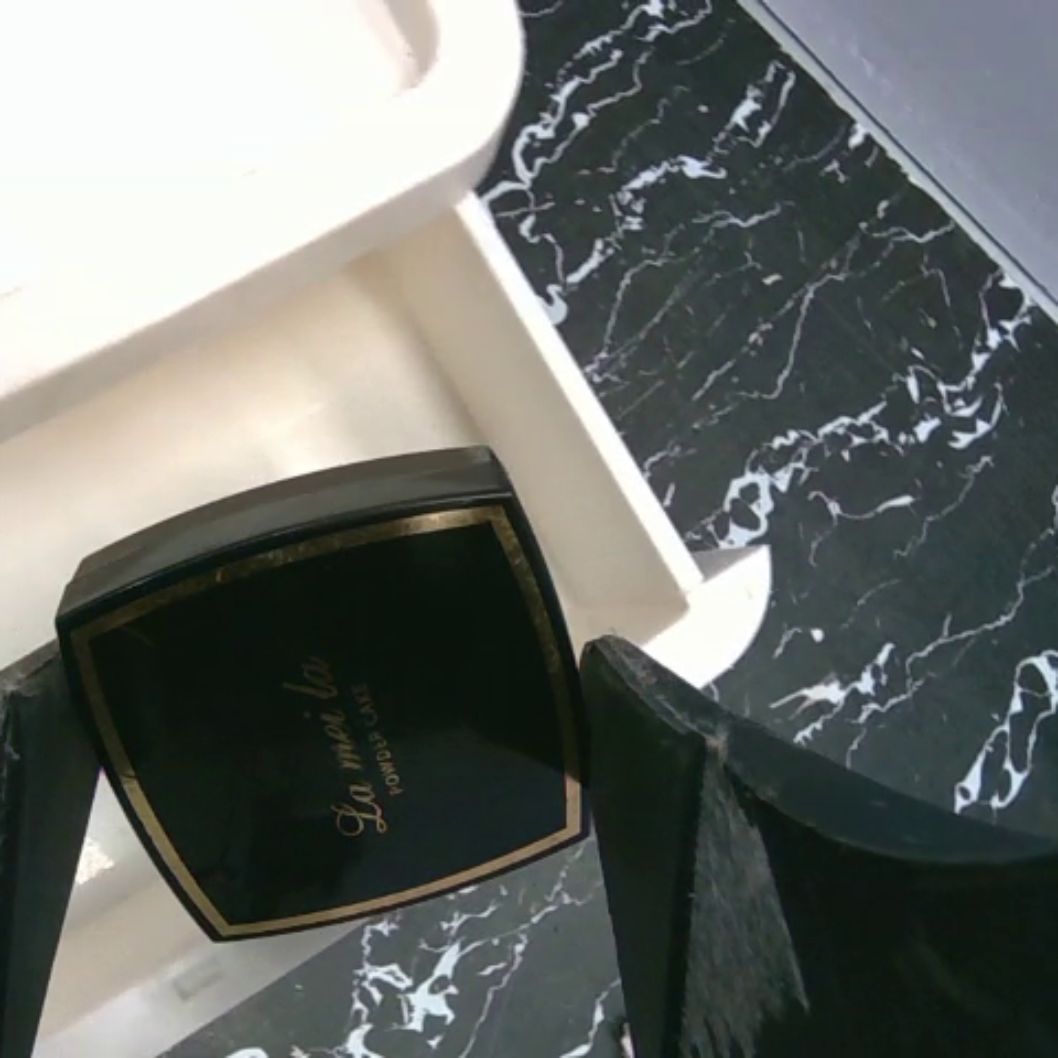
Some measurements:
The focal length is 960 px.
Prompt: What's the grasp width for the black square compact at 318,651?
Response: 6.6 centimeters

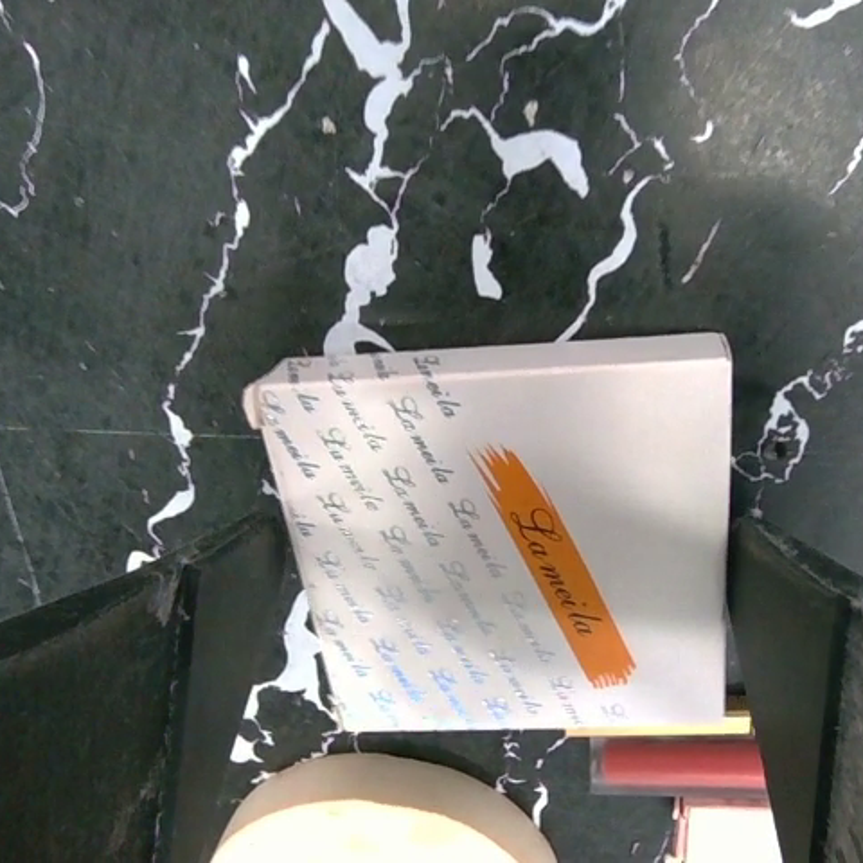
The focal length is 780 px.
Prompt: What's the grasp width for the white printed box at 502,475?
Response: 7.7 centimeters

